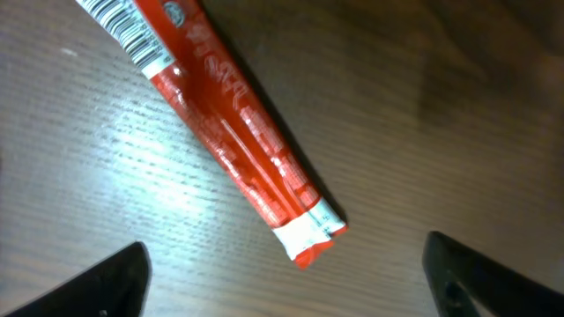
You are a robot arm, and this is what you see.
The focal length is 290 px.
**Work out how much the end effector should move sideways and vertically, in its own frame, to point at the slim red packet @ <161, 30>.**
left: 0.040 m, up: 0.070 m

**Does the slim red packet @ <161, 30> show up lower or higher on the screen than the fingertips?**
higher

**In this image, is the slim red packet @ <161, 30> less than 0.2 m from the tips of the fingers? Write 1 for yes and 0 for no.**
1

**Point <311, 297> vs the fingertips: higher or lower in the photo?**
lower

